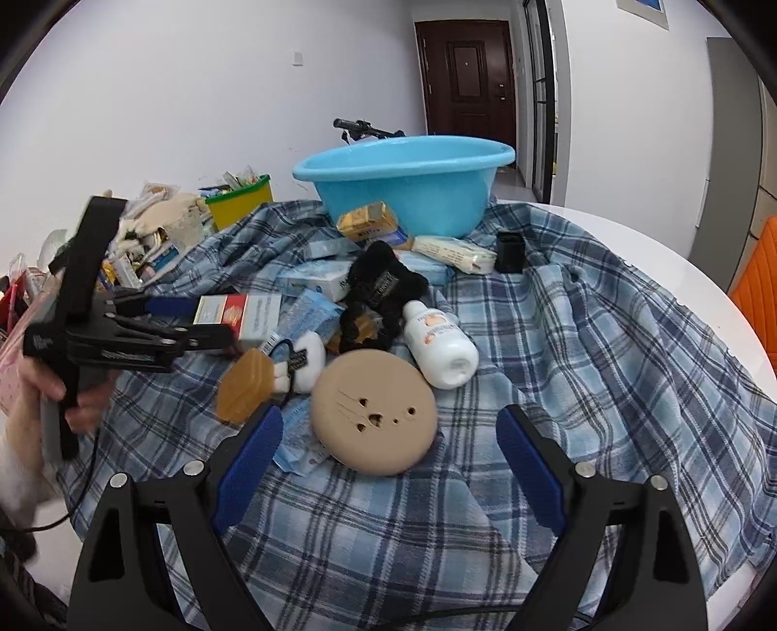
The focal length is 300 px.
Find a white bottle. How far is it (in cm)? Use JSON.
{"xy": [439, 342], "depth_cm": 18.8}
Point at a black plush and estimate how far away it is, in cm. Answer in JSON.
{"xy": [379, 290], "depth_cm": 25.1}
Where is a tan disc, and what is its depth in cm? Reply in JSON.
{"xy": [374, 413], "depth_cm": 17.0}
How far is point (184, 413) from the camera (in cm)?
20.7
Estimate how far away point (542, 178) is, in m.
2.18
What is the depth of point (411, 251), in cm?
31.7
